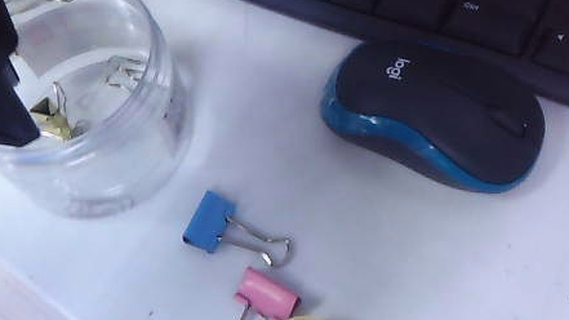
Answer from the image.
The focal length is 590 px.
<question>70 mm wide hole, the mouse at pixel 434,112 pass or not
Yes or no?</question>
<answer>Yes</answer>
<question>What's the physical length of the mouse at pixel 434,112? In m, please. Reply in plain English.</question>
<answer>Measured end to end, the mouse at pixel 434,112 is approximately 0.094 m.</answer>
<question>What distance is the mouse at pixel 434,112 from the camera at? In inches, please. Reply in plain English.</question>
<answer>The camera is separated from the mouse at pixel 434,112 by 9.8 in.</answer>
